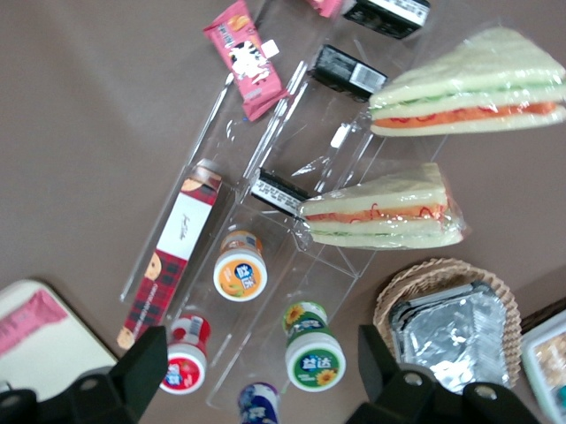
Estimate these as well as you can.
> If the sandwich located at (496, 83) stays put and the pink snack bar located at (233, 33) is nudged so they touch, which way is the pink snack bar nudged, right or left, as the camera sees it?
Right.
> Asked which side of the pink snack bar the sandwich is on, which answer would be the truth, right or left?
Right.
